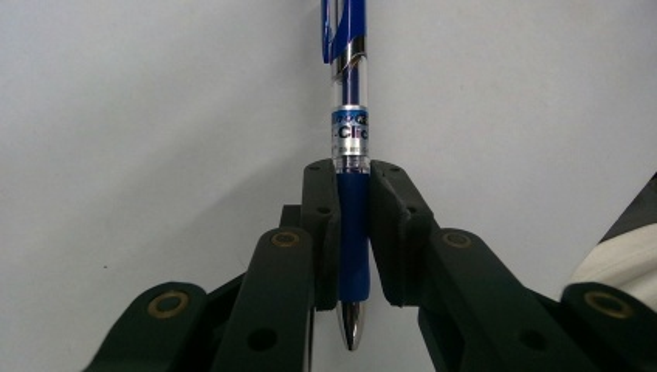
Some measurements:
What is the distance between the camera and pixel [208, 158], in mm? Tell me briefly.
Roughly 122 mm.
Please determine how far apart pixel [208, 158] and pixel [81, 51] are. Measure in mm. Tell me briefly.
It comes to 56 mm.
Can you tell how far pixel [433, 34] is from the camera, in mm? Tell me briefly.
Close to 144 mm.
